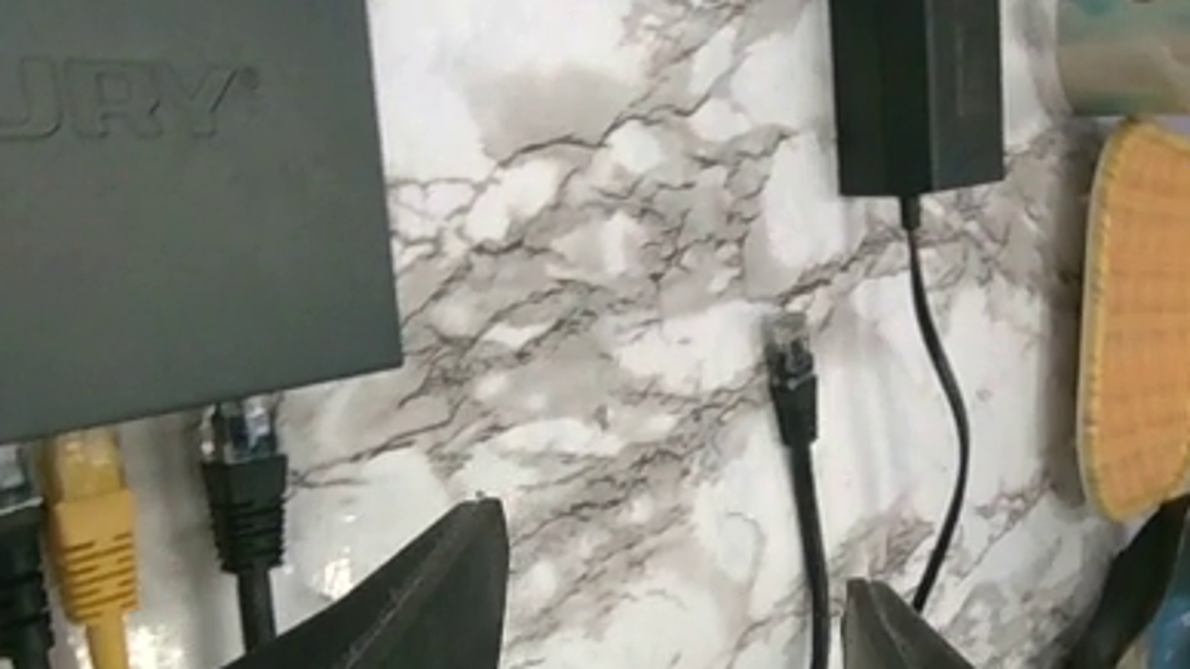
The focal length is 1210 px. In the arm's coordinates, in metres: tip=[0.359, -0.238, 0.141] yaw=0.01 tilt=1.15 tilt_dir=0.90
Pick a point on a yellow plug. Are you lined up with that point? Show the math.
Yellow plug: pixel (93, 526)
Spot straight below the gripper: (150, 525)
Gap right in the image ~ -0.019 m
Gap up in the image ~ 0.003 m
Image right, in the arm's axes = (cos(yaw), sin(yaw)) = (cos(0.01), sin(0.01)) = (1.000, 0.010)
Image up, in the arm's axes = (-sin(yaw), cos(yaw)) = (-0.010, 1.000)
Move = gap right * image right + gap up * image up = -0.019 * (1.000, 0.010) + 0.003 * (-0.010, 1.000) = (-0.019, 0.003) m
Target = tip + move = (0.359, -0.238) + (-0.019, 0.003) = (0.340, -0.235) m
Length of the move = sqrt((-0.019)**2 + 0.003**2) = 0.019 m
Lined up (within 0.02 m)? 0.019 < 0.02, so yes
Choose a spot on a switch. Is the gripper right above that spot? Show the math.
Switch: pixel (13, 102)
Spot straight below the gripper: (150, 525)
Gap right in the image ~ -0.033 m
Gap up in the image ~ 0.067 m
Image right, in the arm's axes = (cos(yaw), sin(yaw)) = (cos(0.01), sin(0.01)) = (1.000, 0.010)
Image up, in the arm's axes = (-sin(yaw), cos(yaw)) = (-0.010, 1.000)
Move = gap right * image right + gap up * image up = -0.033 * (1.000, 0.010) + 0.067 * (-0.010, 1.000) = (-0.034, 0.067) m
Target = tip + move = (0.359, -0.238) + (-0.034, 0.067) = (0.325, -0.171) m
Length of the move = sqrt((-0.034)**2 + 0.067**2) = 0.075 m
Lined up (within 0.02 m)? 0.075 >= 0.02, so no
